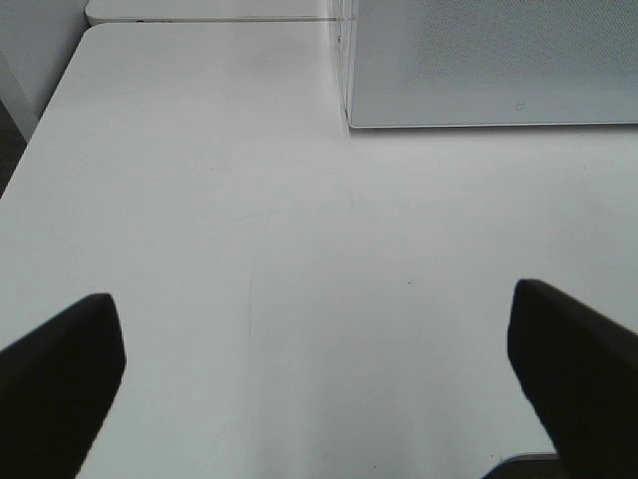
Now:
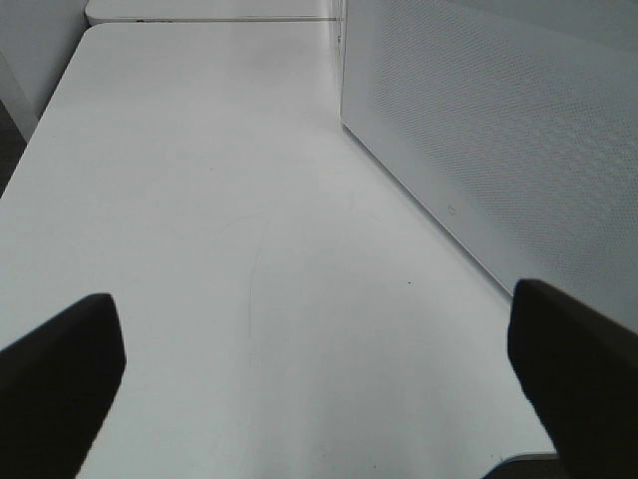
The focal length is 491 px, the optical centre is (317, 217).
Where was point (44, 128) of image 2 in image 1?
[44, 128]
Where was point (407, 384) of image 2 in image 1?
[407, 384]
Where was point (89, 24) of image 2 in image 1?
[89, 24]
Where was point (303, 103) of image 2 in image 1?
[303, 103]
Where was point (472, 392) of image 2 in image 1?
[472, 393]
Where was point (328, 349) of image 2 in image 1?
[328, 349]
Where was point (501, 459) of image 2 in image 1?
[502, 459]
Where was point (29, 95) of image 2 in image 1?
[29, 95]
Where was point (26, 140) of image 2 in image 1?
[26, 140]
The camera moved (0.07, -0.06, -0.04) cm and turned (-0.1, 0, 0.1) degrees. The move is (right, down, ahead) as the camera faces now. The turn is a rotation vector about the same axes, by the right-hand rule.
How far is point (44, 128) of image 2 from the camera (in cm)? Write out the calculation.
Match in image 1: (44, 128)
Lens distortion: small
With the camera's turn undone = (44, 128) rotated by (0.1, 0, -0.1) degrees = (44, 128)
Shift in x = 44 - 44 = 0 px, too small to triangulate
Estimated depth ~ 54.9 cm
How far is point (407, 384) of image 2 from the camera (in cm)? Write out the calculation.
Match in image 1: (407, 384)
Lens distortion: small
With the camera's turn undone = (407, 384) rotated by (0.1, 0, -0.1) degrees = (407, 383)
Shift in y = 383 - 384 = -1 px, too small to triangulate
Estimated depth ~ 36.4 cm
